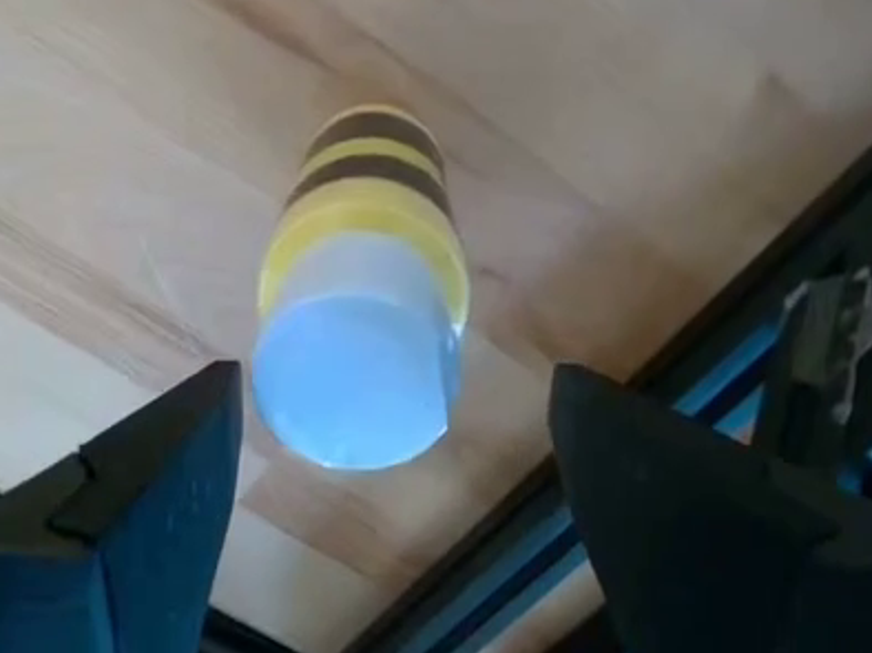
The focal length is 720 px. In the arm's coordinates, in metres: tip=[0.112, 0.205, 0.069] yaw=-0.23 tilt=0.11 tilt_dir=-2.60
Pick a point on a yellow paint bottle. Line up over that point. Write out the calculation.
Yellow paint bottle: pixel (364, 288)
Going straight down, the gripper lands at: (406, 395)
Offset right in the image ≈ -0.006 m
Offset up in the image ≈ 0.022 m
Image right, in the arm's axes = (cos(yaw), sin(yaw)) = (cos(-0.23), sin(-0.23)) = (0.974, -0.228)
Image up, in the arm's axes = (-sin(yaw), cos(yaw)) = (0.228, 0.974)
Move = offset right × image right + offset up × image up = -0.006 × (0.974, -0.228) + 0.022 × (0.228, 0.974) = (-0.001, 0.023) m
New position = tip + move = (0.112, 0.205) + (-0.001, 0.023) = (0.111, 0.228) m
Distance to move = √((-0.001)² + 0.023²) = 0.023 m
Lined up already (within 0.02 m)? 0.023 ≥ 0.02, so no
